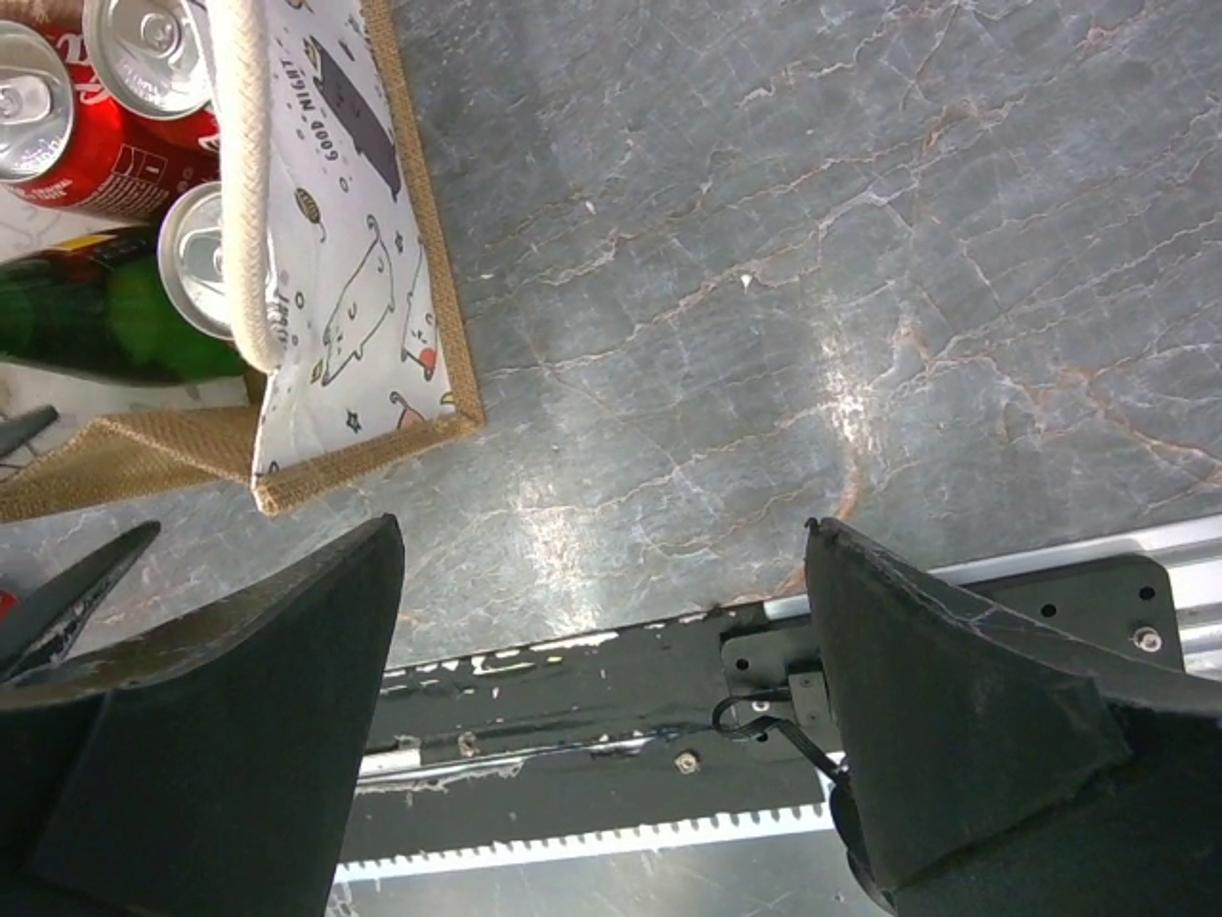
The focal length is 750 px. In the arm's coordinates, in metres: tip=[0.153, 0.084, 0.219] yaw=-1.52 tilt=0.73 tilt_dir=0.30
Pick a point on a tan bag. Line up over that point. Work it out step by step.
Tan bag: pixel (125, 457)
Spot straight below the gripper: (700, 414)
Offset right in the picture ~ -0.182 m
Offset up in the picture ~ -0.002 m
Picture right, in the arm's axes = (cos(yaw), sin(yaw)) = (cos(-1.52), sin(-1.52)) = (0.051, -0.999)
Picture up, in the arm's axes = (-sin(yaw), cos(yaw)) = (0.999, 0.051)
Move = offset right * picture right + offset up * picture up = -0.182 * (0.051, -0.999) + (-0.002) * (0.999, 0.051) = (-0.011, 0.182) m
Goal = tip + move = (0.153, 0.084) + (-0.011, 0.182) = (0.142, 0.266) m
Distance to move = sqrt((-0.011)**2 + 0.182**2) = 0.182 m
Lined up to begin with (within 0.02 m)? 0.182 >= 0.02, so no
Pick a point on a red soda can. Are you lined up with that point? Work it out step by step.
Red soda can: pixel (146, 56)
Spot straight below the gripper: (700, 414)
Offset right in the picture ~ -0.177 m
Offset up in the picture ~ 0.131 m
Picture right, in the arm's axes = (cos(yaw), sin(yaw)) = (cos(-1.52), sin(-1.52)) = (0.051, -0.999)
Picture up, in the arm's axes = (-sin(yaw), cos(yaw)) = (0.999, 0.051)
Move = offset right * picture right + offset up * picture up = -0.177 * (0.051, -0.999) + 0.131 * (0.999, 0.051) = (0.122, 0.184) m
Goal = tip + move = (0.153, 0.084) + (0.122, 0.184) = (0.275, 0.268) m
Distance to move = sqrt(0.122**2 + 0.184**2) = 0.221 m
Lined up (within 0.02 m)? 0.221 >= 0.02, so no
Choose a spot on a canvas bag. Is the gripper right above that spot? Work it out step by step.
Canvas bag: pixel (363, 354)
Spot straight below the gripper: (700, 414)
Offset right in the picture ~ -0.125 m
Offset up in the picture ~ 0.031 m
Picture right, in the arm's axes = (cos(yaw), sin(yaw)) = (cos(-1.52), sin(-1.52)) = (0.051, -0.999)
Picture up, in the arm's axes = (-sin(yaw), cos(yaw)) = (0.999, 0.051)
Move = offset right * picture right + offset up * picture up = -0.125 * (0.051, -0.999) + 0.031 * (0.999, 0.051) = (0.025, 0.126) m
Goal = tip + move = (0.153, 0.084) + (0.025, 0.126) = (0.178, 0.210) m
Distance to move = sqrt(0.025**2 + 0.126**2) = 0.128 m
Lined up (within 0.02 m)? 0.128 >= 0.02, so no
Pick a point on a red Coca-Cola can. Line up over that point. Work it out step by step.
Red Coca-Cola can: pixel (79, 151)
Spot straight below the gripper: (700, 414)
Offset right in the picture ~ -0.211 m
Offset up in the picture ~ 0.103 m
Picture right, in the arm's axes = (cos(yaw), sin(yaw)) = (cos(-1.52), sin(-1.52)) = (0.051, -0.999)
Picture up, in the arm's axes = (-sin(yaw), cos(yaw)) = (0.999, 0.051)
Move = offset right * picture right + offset up * picture up = -0.211 * (0.051, -0.999) + 0.103 * (0.999, 0.051) = (0.092, 0.216) m
Goal = tip + move = (0.153, 0.084) + (0.092, 0.216) = (0.245, 0.300) m
Distance to move = sqrt(0.092**2 + 0.216**2) = 0.235 m
Lined up to begin with (within 0.02 m)? 0.235 >= 0.02, so no
